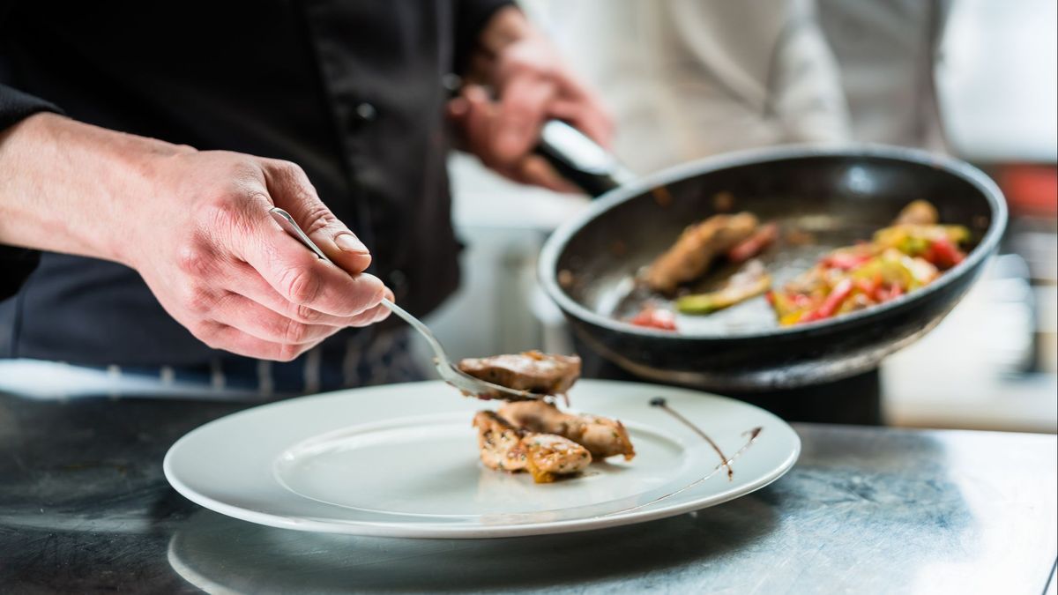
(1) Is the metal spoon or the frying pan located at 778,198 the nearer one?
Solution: the metal spoon
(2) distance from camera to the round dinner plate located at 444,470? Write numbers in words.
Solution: seven hundred twenty-two millimetres
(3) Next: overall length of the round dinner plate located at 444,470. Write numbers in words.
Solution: two hundred eighty-nine millimetres
